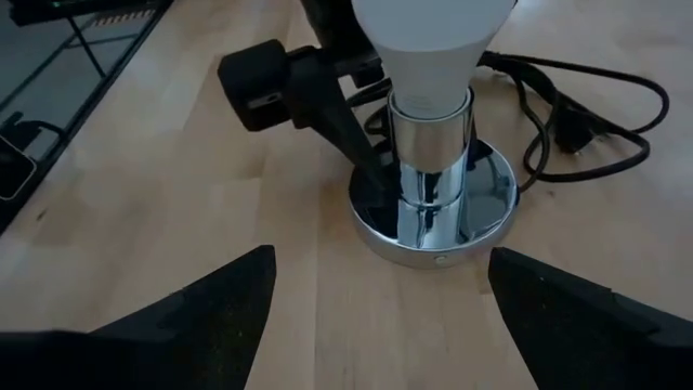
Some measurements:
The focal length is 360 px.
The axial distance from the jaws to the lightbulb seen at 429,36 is 1 in.
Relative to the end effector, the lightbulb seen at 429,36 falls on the right.
